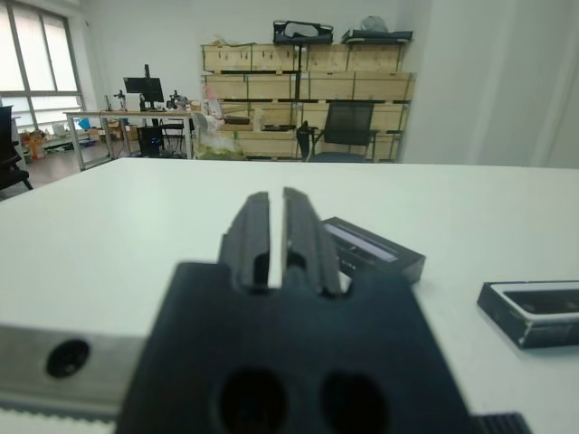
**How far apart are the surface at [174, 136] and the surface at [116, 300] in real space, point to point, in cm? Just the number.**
384.4

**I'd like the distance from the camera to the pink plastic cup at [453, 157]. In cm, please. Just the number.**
pink plastic cup not visible

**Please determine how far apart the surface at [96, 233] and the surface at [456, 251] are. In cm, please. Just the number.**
41.3

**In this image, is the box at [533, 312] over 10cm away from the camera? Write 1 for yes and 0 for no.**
1

